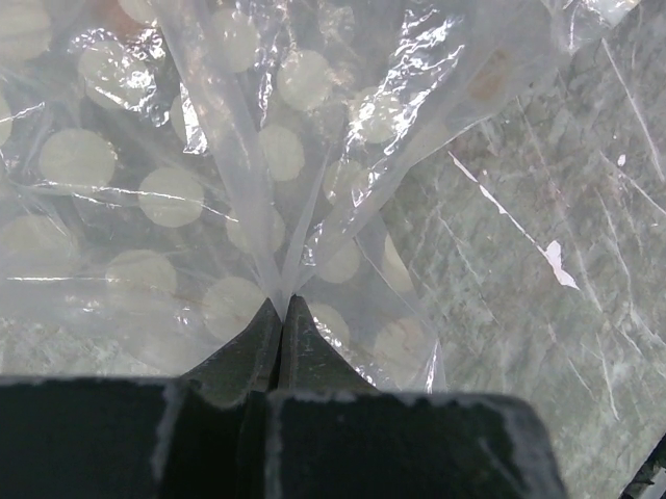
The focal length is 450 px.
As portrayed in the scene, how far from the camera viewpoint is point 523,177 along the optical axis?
28.0 cm

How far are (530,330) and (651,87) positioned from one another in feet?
0.604

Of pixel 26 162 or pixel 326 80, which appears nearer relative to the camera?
pixel 26 162

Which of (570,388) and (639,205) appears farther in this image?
(639,205)

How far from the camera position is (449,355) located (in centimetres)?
25.9

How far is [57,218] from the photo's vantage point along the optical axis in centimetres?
21.9

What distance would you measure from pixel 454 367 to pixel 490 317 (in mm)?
37

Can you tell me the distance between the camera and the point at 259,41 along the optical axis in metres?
0.249

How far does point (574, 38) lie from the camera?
0.297 metres

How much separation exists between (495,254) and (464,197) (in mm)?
39

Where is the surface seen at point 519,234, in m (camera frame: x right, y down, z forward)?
(0.112, -0.009, 0.275)

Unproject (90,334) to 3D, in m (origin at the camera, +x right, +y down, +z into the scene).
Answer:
(-0.123, 0.043, 0.219)

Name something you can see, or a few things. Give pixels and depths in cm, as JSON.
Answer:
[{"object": "bag", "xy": [180, 157], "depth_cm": 23.3}]

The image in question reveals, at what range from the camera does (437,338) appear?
258mm

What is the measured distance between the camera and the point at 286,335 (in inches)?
4.18

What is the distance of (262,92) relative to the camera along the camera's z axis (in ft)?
0.810

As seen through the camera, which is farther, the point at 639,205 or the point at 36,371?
the point at 639,205

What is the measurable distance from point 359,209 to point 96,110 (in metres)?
0.149
